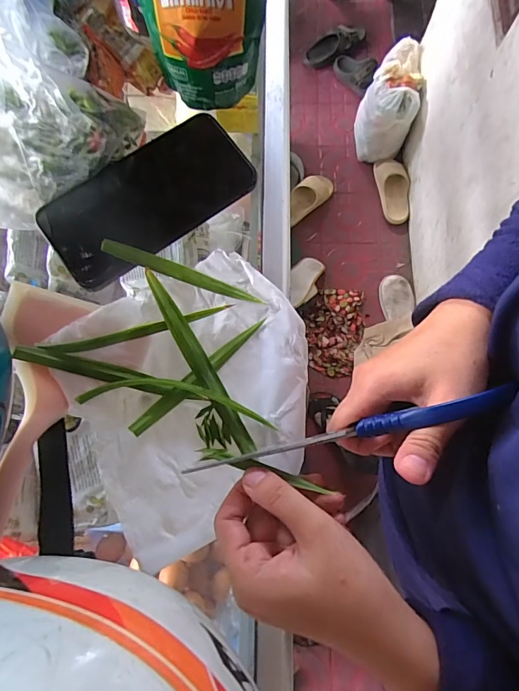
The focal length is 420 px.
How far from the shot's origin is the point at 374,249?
1396mm

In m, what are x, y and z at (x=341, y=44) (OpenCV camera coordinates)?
(0.312, -1.150, 1.588)

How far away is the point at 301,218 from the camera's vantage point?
1404 mm

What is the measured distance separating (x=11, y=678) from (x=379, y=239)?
1.450m

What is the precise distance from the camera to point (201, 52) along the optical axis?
1.067 feet

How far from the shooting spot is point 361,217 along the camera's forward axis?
1428 mm

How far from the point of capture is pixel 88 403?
0.295 metres

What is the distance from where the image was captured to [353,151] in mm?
1512

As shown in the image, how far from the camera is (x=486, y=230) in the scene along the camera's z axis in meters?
0.905

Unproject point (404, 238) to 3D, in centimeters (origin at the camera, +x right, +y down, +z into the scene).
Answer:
(49.1, -36.4, 141.0)

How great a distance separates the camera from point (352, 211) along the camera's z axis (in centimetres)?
143.6

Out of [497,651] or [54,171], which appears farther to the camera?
[54,171]

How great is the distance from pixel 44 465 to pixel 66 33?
356 millimetres

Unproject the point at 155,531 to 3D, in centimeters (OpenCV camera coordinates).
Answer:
(-7.0, 12.6, 28.0)

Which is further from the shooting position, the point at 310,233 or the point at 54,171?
the point at 310,233

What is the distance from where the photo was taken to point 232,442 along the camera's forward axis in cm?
29.5

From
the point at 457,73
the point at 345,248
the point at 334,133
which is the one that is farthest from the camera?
the point at 334,133

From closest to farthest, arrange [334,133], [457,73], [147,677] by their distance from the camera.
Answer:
[147,677] < [457,73] < [334,133]

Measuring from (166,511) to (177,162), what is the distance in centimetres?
27.0

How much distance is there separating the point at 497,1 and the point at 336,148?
63.4 centimetres

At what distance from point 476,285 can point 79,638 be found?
0.889ft

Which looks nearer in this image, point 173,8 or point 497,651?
point 497,651

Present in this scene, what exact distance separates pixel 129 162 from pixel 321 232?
1.122 meters
